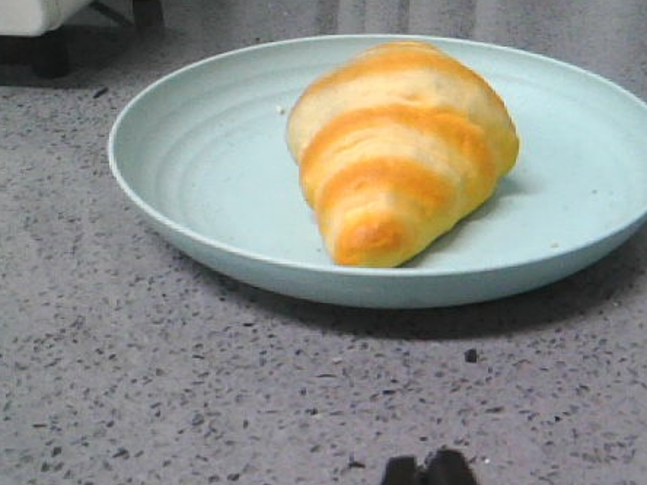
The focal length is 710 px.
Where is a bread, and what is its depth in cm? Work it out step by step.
Location: (401, 140)
Edges: (308, 202), (493, 91)
Span in pixels = √((493 − 308)² + (202 − 91)²) = 216 px
True span ≈ 7.5 cm
Depth = focal length × true span / span in pixels = 710 × 7.5 / 216 = 24.7 cm
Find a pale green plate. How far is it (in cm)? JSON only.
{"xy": [197, 146], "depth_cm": 28.5}
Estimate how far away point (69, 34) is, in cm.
40.8
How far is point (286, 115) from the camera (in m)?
0.317
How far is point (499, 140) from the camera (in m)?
0.252
